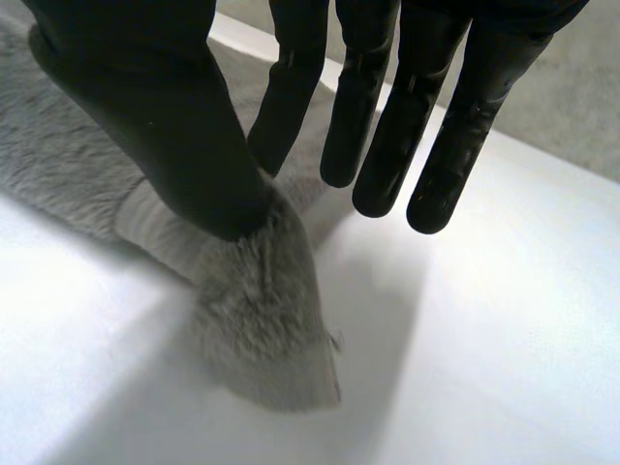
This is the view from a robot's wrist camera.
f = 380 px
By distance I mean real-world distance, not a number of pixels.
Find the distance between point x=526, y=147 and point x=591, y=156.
10 cm
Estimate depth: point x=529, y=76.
55 cm
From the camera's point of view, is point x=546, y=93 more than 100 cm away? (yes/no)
No
